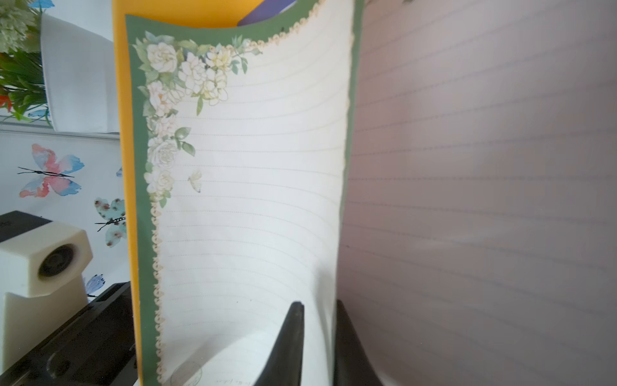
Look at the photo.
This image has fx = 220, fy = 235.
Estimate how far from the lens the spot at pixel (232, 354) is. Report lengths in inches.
About 5.1 inches from the camera.

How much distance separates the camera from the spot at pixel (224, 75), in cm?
About 11.3 centimeters from the camera.

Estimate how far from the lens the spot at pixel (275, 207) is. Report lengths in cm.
The camera is 11.4 centimeters from the spot at pixel (275, 207).

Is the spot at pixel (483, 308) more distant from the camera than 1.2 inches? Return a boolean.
true

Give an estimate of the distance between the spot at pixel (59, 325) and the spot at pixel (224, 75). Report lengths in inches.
About 7.3 inches.

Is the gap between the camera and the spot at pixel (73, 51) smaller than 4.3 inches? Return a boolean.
false

